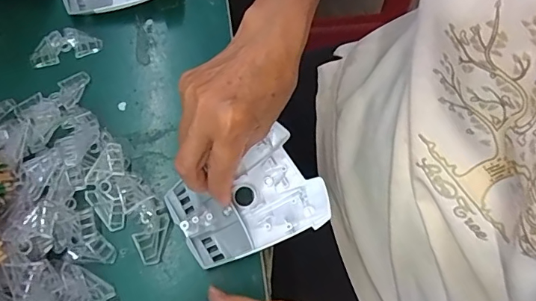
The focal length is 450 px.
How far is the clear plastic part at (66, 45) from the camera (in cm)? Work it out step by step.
Edge pixels: (29, 58), (101, 40)
True size ~ 7.0 cm
Apparent size = sqrt((101 - 29)**2 + (58 - 40)**2) = 74 px
Depth = focal length * true size / apparent size = 450 * 7.0 / 74 = 42.6 cm
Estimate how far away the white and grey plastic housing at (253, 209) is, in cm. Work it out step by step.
Edge pixels: (194, 257), (321, 179)
True size ~ 11.5 cm
Apparent size = sqrt((321 - 194)**2 + (257 - 179)**2) = 149 px
Depth = focal length * true size / apparent size = 450 * 11.5 / 149 = 34.7 cm
